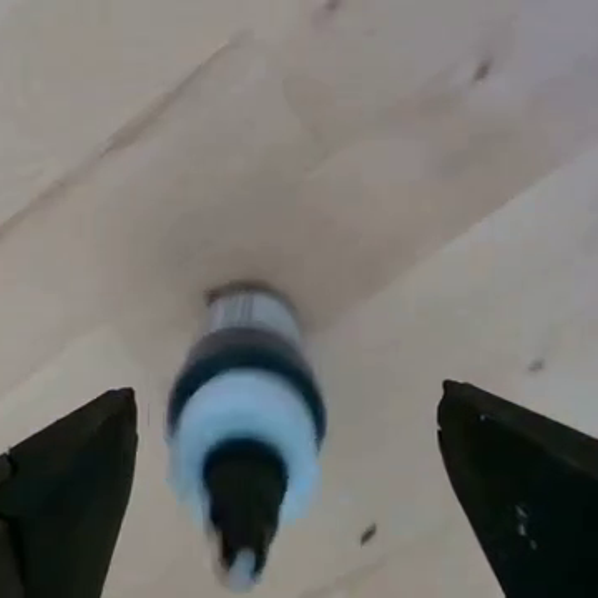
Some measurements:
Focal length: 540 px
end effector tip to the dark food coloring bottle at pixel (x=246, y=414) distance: 10 millimeters
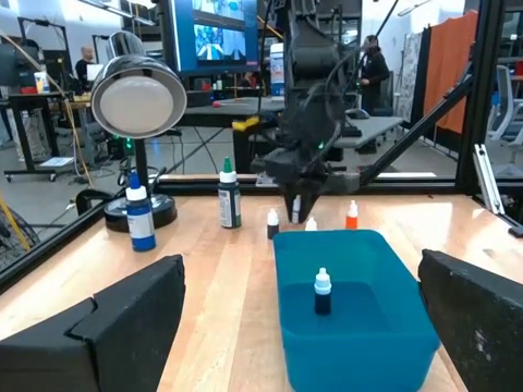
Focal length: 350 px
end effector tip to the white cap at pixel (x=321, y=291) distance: 289 millimeters
